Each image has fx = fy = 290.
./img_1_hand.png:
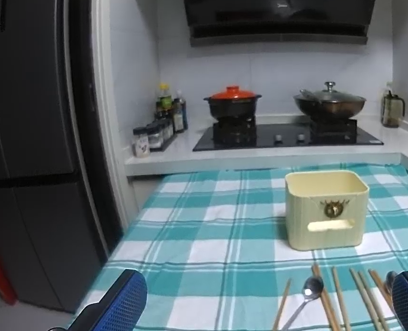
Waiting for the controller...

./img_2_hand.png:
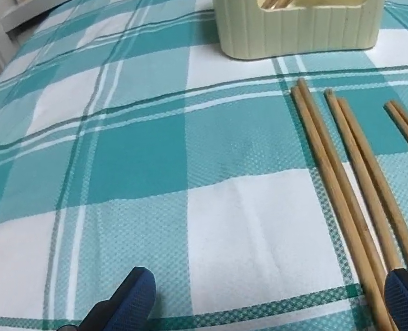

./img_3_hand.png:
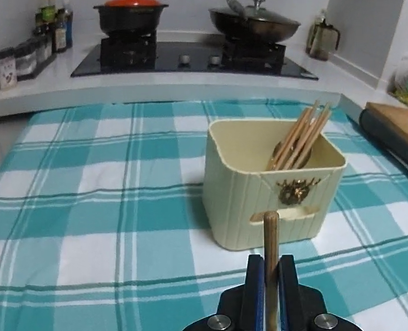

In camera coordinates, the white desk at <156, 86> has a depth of 709 mm.
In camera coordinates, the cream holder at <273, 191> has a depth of 318 mm.
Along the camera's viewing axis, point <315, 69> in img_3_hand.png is 998 mm out.
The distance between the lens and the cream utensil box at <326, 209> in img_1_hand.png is 516 mm.
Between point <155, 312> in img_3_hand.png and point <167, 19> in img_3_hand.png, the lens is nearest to point <155, 312> in img_3_hand.png.
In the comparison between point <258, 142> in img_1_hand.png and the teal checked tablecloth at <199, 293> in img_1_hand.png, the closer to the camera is the teal checked tablecloth at <199, 293> in img_1_hand.png.
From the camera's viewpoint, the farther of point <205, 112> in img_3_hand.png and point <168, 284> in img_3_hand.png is point <205, 112> in img_3_hand.png.
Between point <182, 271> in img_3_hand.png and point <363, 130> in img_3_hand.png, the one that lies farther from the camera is point <363, 130> in img_3_hand.png.
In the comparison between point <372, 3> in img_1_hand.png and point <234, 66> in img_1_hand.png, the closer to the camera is point <372, 3> in img_1_hand.png.
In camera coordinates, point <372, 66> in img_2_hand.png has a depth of 223 mm.
